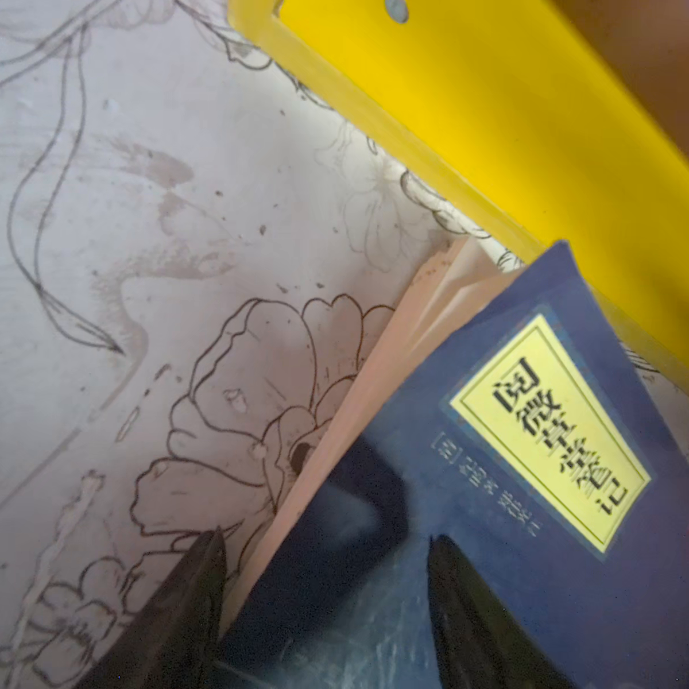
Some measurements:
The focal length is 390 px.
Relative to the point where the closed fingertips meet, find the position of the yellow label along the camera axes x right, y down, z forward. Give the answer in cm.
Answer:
(6.1, -3.3, 2.0)
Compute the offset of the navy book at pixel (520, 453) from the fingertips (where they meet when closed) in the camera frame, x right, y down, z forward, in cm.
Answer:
(6.0, -1.8, 2.3)
